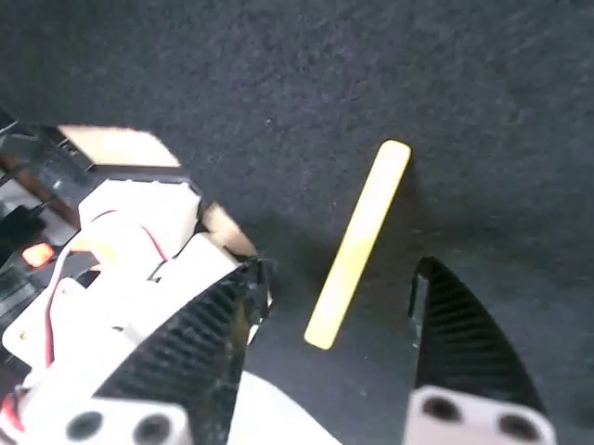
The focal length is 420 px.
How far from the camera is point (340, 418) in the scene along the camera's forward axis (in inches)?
11.03

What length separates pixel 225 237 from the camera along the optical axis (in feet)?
0.677

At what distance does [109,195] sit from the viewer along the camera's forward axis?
0.190 meters

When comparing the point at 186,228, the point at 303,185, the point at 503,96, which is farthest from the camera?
the point at 186,228

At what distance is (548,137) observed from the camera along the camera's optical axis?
0.374 ft

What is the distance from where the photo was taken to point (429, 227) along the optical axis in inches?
5.81

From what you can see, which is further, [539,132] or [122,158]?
[122,158]

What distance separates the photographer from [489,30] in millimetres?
103

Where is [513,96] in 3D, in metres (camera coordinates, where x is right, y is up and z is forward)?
(0.058, 0.031, 0.110)

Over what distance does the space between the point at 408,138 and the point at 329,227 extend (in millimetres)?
51

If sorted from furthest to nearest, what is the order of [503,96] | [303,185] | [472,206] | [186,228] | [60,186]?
[60,186] > [186,228] > [303,185] > [472,206] > [503,96]

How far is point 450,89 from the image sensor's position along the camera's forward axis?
0.114m

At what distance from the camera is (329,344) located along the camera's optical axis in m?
0.131

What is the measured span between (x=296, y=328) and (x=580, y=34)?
17.3 cm

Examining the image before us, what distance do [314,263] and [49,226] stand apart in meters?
0.306

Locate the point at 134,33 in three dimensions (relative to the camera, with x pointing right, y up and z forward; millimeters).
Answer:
(-51, 59, 137)

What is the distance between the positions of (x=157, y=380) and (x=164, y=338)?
1.2cm

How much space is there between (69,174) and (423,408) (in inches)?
7.69

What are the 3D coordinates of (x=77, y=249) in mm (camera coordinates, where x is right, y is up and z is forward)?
(-105, -17, 207)

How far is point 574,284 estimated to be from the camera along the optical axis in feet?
0.463

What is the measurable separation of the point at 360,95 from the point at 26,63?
0.436 ft

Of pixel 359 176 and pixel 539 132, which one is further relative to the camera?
pixel 359 176

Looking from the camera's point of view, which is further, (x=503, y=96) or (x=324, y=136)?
(x=324, y=136)
